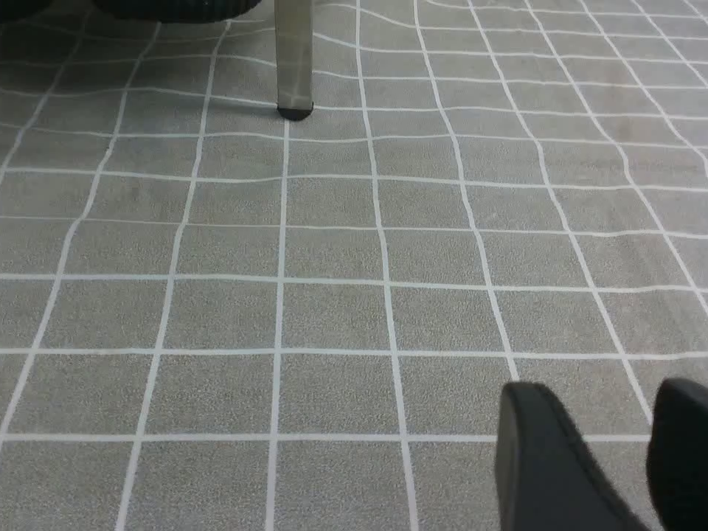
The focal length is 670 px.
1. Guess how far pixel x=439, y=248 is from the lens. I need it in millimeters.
Looks like 318 mm.
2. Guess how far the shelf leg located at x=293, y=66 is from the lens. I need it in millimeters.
Looks like 380 mm.
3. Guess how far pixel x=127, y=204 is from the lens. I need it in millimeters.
Looks like 330 mm.
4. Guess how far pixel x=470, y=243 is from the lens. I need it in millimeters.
Looks like 322 mm.
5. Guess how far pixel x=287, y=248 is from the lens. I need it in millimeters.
Looks like 313 mm.
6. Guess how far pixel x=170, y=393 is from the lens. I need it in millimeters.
Looks like 250 mm.
